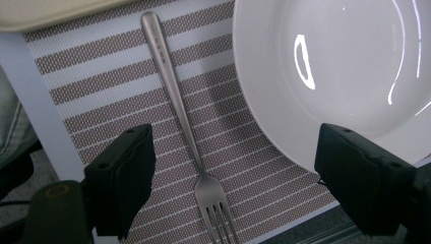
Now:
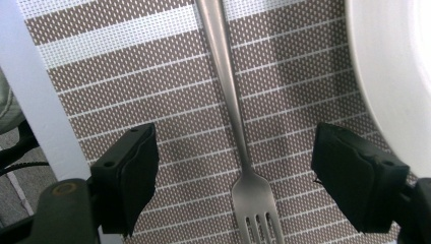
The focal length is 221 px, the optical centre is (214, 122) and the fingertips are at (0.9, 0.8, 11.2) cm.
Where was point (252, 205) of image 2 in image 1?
[209, 198]
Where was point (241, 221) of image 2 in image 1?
[203, 211]
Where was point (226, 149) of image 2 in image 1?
[187, 161]
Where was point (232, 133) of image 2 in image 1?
[190, 150]
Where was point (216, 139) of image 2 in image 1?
[180, 155]
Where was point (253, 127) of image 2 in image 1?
[204, 145]
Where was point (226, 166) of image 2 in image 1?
[188, 173]
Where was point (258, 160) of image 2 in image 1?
[210, 166]
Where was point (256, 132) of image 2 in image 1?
[206, 148]
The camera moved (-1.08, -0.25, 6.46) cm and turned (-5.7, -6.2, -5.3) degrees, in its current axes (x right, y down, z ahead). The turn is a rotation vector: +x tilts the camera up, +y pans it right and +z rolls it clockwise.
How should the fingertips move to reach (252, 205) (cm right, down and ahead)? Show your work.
Match in image 1: (209, 198)
Lens distortion: small
Corrected for the turn = (209, 198) rotated by (5.7, 6.2, 5.3) degrees = (227, 175)
Shift in y = 175 - 205 = -30 px
Pixels from centre = 175 - 122 = 53 px
Depth = (focal length · move down - pixels from centre · move ahead) / shift = (221 · (-0.25) - 53 · 6.46) / (-30) = (-55.25 - 342.38) / (-30) = -397.63 / (-30) = 13.3 cm
Right of the camera = (x - centre x) · depth / focal length = (252 - 214) · 13.3 / 221 = 2.3 cm
Down from the camera = (y - centre y) · depth / focal length = (205 - 122) · 13.3 / 221 = 5.0 cm
From the fingertips = (right, down, depth) - fingertips = (2.3, 5.0, 13.3) - (0.9, 0.8, 11.2) = (1.4, 4.2, 2.1) cm
Would closing now pinch that exact spot? no
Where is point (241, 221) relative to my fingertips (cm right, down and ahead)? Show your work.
Match in image 1: (203, 211)
Lens distortion: small
Corrected for the turn = (203, 211) rotated by (5.7, 6.2, 5.3) degrees = (220, 186)
Shift in y = 186 - 221 = -35 px
Pixels from centre = 186 - 122 = 64 px
Depth = (focal length · move down - pixels from centre · move ahead) / shift = (221 · (-0.25) - 64 · 6.46) / (-35) = (-55.25 - 413.44) / (-35) = -468.69 / (-35) = 13.4 cm
Right of the camera = (x - centre x) · depth / focal length = (241 - 214) · 13.4 / 221 = 1.6 cm
Down from the camera = (y - centre y) · depth / focal length = (221 - 122) · 13.4 / 221 = 6.0 cm
From the fingertips = (right, down, depth) - fingertips = (1.6, 6.0, 13.4) - (0.9, 0.8, 11.2) = (0.7, 5.2, 2.2) cm
Would closing now pinch that exact spot? no
